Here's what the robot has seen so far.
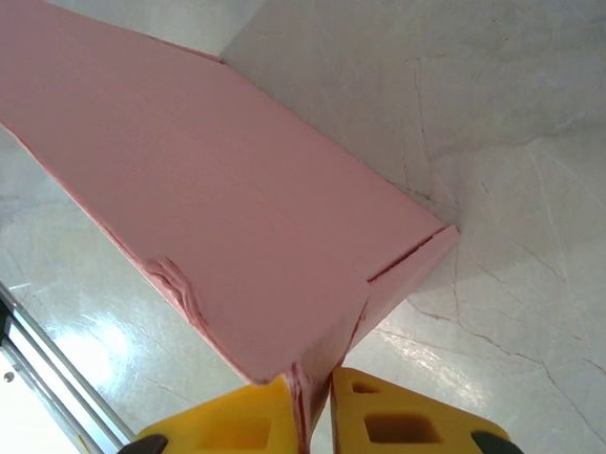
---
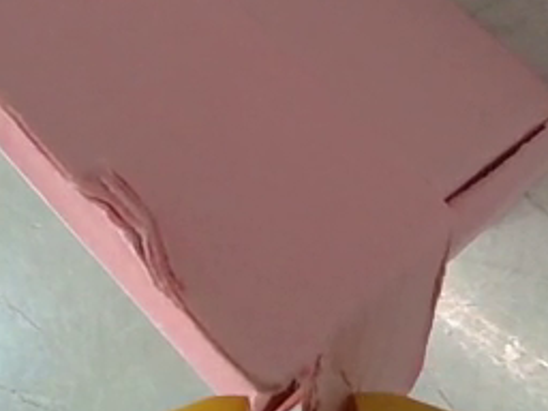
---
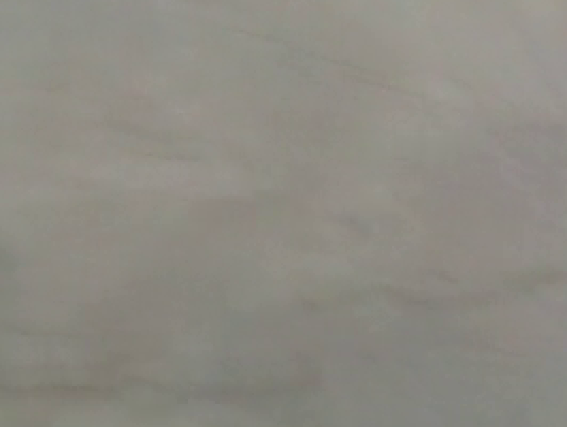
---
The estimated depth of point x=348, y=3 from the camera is 0.314 m.
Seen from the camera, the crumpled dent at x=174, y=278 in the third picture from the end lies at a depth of 0.076 m.
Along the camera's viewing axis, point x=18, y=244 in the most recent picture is 0.240 m out.
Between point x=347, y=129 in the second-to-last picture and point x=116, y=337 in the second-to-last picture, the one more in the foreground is point x=347, y=129 in the second-to-last picture.
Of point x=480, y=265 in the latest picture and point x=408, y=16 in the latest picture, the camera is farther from point x=408, y=16 in the latest picture.
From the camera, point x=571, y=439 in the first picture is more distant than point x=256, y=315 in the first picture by 0.089 m.
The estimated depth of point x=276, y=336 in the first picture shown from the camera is 0.072 m.
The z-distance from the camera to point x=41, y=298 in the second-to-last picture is 0.293 m.
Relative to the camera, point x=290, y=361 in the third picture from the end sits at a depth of 0.070 m.
